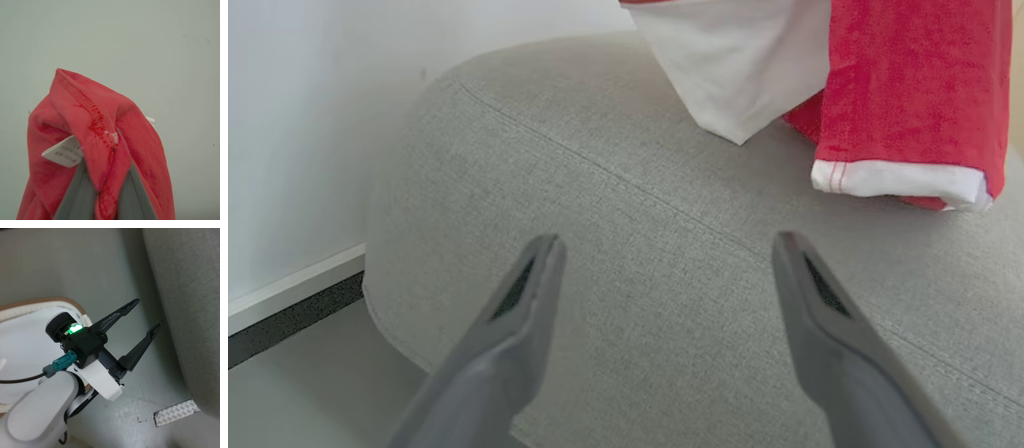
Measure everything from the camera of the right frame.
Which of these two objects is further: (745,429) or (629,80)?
(629,80)

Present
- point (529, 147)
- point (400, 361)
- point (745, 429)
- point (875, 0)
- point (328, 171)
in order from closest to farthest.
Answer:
point (875, 0), point (745, 429), point (529, 147), point (328, 171), point (400, 361)

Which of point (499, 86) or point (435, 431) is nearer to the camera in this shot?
point (435, 431)

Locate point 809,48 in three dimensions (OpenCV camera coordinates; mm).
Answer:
(110, -106, 301)

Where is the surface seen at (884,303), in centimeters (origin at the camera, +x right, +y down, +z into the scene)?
(14.4, 4.4, 28.0)

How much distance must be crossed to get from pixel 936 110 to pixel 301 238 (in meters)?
0.52

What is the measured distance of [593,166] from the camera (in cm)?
32.3

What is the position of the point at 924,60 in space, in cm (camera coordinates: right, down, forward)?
(14.8, -8.1, 24.3)

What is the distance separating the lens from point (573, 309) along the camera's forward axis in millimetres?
320

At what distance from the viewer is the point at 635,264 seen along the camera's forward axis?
0.30 m

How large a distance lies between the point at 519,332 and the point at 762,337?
0.736 ft

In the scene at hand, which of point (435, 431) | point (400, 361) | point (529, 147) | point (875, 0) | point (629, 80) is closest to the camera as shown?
point (435, 431)

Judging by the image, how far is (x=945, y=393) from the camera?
262mm

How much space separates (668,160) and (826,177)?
0.319ft

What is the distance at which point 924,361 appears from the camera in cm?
26.7

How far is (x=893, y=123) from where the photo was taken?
25.2 cm

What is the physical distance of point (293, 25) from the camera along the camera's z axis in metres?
0.38

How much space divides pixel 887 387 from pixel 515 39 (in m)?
0.62

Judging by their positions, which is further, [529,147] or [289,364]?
[289,364]

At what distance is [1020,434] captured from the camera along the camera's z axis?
0.837 feet

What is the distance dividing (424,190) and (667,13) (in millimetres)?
201

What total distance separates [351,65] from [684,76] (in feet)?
0.98

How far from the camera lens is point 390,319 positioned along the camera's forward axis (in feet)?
1.36
